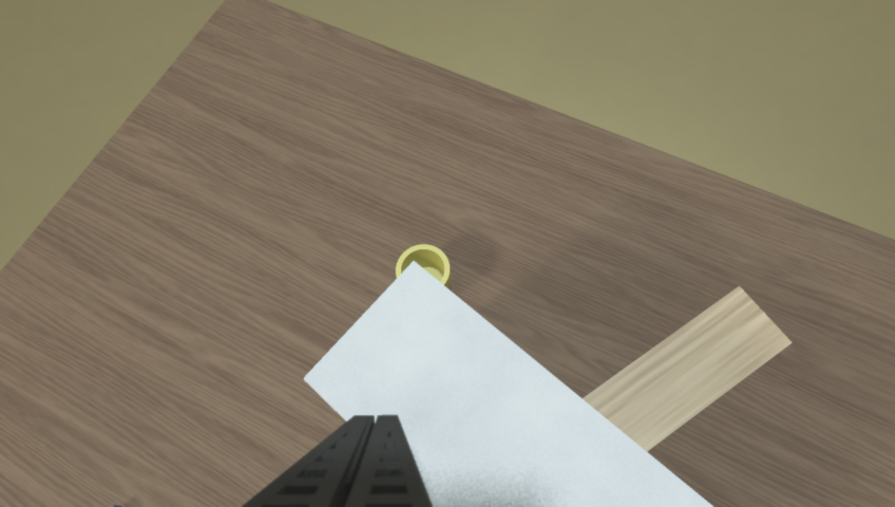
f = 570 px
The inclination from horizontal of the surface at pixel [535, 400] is 0 deg.
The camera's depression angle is 68 deg.
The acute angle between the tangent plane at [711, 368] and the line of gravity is 90 deg.
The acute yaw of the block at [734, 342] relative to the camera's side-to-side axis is 33 deg.
